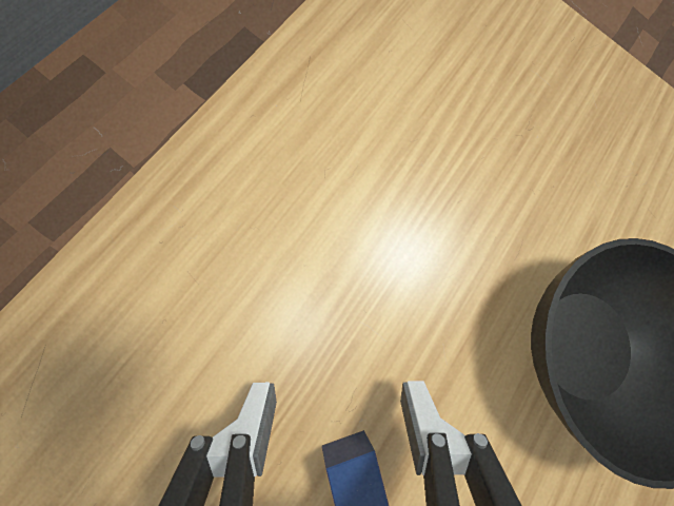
[INFO] the block at pixel column 354, row 471 vs the bowl at pixel column 613, row 356 closest: The block.
[INFO] depth of the point at column 558, row 112: 193 millimetres.
[INFO] closer to camera (the point at column 539, row 44 vs the point at column 195, row 218): The point at column 195, row 218.
[INFO] farther one between the point at column 550, row 156 and the point at column 195, row 377: The point at column 550, row 156.
[INFO] camera-to-point at column 190, row 290 distance: 145 millimetres.
[INFO] 3D distance between the block at pixel column 354, row 471 and the bowl at pixel column 613, row 356: 157 millimetres.
